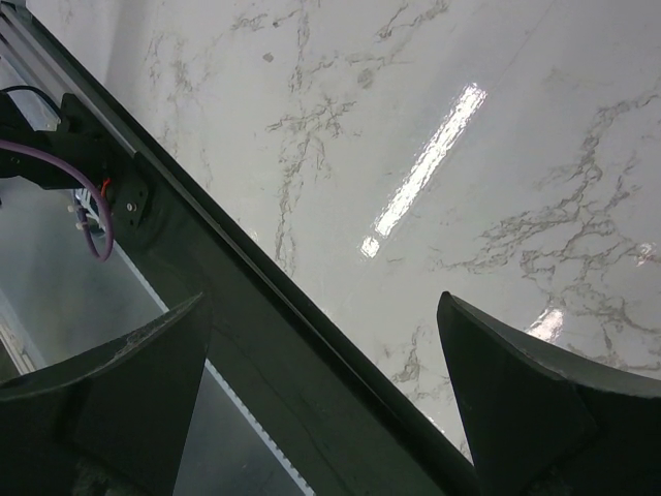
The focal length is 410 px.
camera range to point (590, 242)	22 cm
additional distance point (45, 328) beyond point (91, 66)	19 cm
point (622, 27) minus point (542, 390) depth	12 cm
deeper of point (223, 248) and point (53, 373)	point (223, 248)
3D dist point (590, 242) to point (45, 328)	76 cm
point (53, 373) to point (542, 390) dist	10 cm
